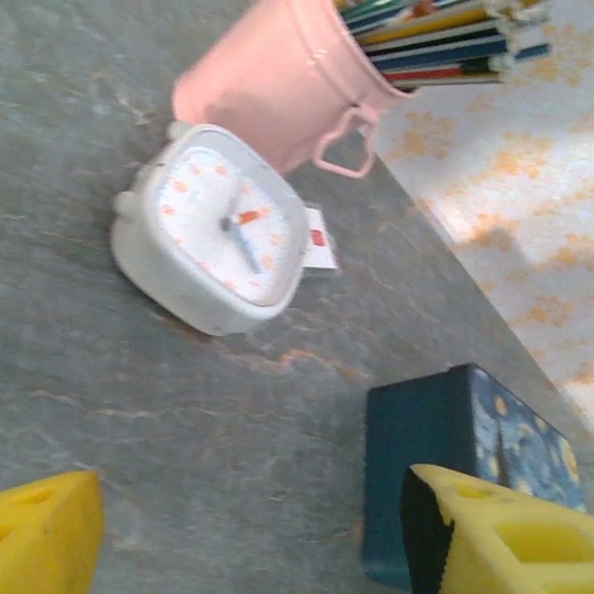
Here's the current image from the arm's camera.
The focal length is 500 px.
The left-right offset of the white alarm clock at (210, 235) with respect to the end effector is 2.0 centimeters left.
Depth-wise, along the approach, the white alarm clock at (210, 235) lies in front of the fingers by 16.1 centimeters.
